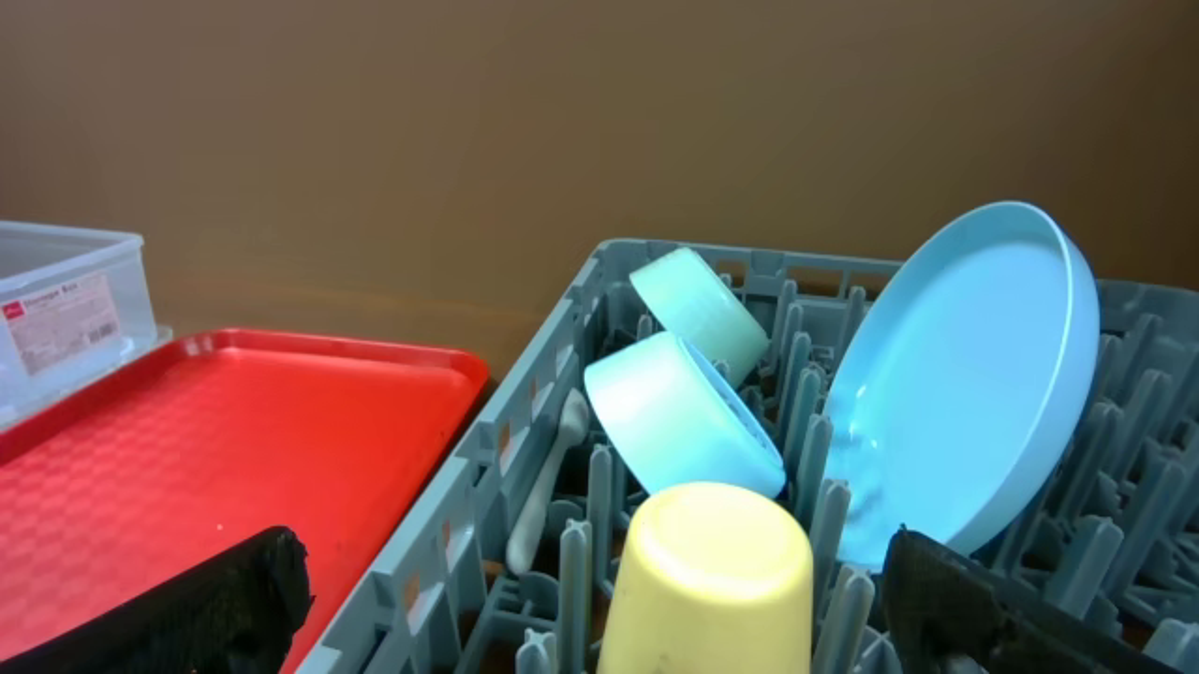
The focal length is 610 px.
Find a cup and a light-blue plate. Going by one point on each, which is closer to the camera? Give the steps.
Cup: pixel (688, 298), depth ≈ 40.5 cm
Light-blue plate: pixel (956, 403), depth ≈ 29.9 cm
Compare the depths: 29.9 < 40.5
Closer: light-blue plate
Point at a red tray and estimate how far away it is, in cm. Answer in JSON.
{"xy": [251, 431], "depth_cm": 44.3}
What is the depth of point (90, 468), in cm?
40.0
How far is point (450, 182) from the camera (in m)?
0.627
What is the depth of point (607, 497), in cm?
29.0
